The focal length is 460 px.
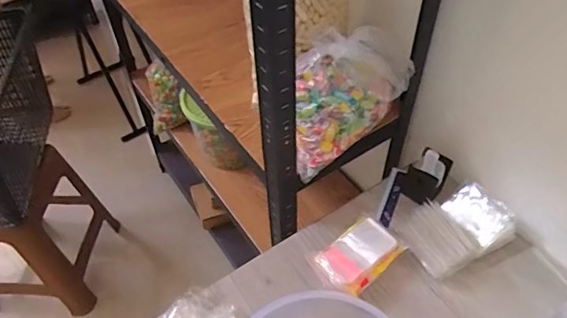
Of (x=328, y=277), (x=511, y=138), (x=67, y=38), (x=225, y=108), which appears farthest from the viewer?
(x=67, y=38)

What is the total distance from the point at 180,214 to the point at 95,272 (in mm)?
347

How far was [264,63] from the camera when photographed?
579 millimetres

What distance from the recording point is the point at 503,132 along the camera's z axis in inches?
29.94

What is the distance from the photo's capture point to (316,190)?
1.17 meters

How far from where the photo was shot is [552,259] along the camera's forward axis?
725 millimetres

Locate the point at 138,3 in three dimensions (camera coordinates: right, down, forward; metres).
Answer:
(-0.354, -0.381, 1.122)

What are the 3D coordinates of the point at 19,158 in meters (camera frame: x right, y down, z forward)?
(-0.711, -0.001, 1.234)

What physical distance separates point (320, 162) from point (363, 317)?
24.3 cm

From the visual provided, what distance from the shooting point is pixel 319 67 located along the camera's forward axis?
0.73m

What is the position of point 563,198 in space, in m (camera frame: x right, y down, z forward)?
(0.452, 0.064, 0.740)

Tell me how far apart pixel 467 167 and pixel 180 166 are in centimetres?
115.7

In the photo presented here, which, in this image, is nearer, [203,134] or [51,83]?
[203,134]

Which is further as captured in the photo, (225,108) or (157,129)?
(157,129)

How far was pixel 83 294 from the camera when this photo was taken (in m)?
1.36

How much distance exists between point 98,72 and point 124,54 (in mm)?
246

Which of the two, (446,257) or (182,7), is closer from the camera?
(446,257)

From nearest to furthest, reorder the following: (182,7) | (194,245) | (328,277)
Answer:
1. (328,277)
2. (182,7)
3. (194,245)

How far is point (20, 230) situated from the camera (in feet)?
3.81

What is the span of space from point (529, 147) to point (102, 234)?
135.2 cm

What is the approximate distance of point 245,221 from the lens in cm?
121.3

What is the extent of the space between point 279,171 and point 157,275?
110.9 cm

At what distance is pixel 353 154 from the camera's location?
82.8cm
